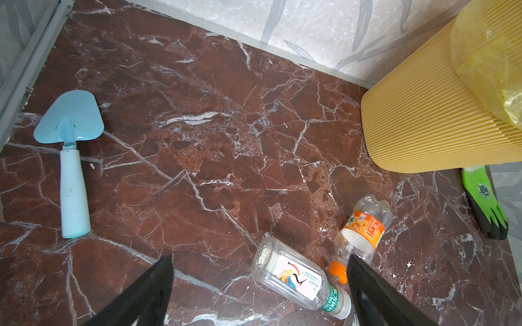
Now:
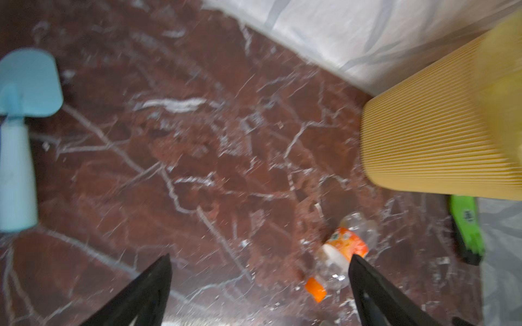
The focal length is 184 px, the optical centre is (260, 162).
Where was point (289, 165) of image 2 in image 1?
[299, 160]
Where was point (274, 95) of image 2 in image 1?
[276, 100]
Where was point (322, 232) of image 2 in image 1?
[339, 219]
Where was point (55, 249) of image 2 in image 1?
[105, 253]
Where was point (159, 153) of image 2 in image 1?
[183, 161]
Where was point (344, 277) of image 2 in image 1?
[365, 256]
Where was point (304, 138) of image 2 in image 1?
[309, 135]
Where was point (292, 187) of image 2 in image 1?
[304, 180]
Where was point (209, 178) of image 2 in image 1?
[228, 179]
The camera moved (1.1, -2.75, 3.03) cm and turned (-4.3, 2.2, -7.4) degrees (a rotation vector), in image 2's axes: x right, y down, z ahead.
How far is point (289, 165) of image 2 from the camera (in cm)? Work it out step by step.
Same point in image 1: (299, 160)
Lens distortion: small
Corrected for the turn = (299, 160) rotated by (4.3, -2.2, 7.4) degrees = (293, 151)
Disparity in y = 151 - 165 = -14 px
Pixels from centre = 151 - 162 = -11 px
Depth = (focal length * move down - pixels from centre * move ahead) / disparity = (184 * (-2.75) - (-11) * 3.03) / (-14) = (-506 - (-33.33)) / (-14) = -472.67 / (-14) = 33.8 cm
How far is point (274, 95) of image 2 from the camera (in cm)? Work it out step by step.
Same point in image 1: (276, 100)
Lens distortion: small
Corrected for the turn = (276, 100) rotated by (4.3, -2.2, 7.4) degrees = (278, 87)
Disparity in y = 87 - 95 = -8 px, too small to triangulate
Depth by eye ~ 34.7 cm
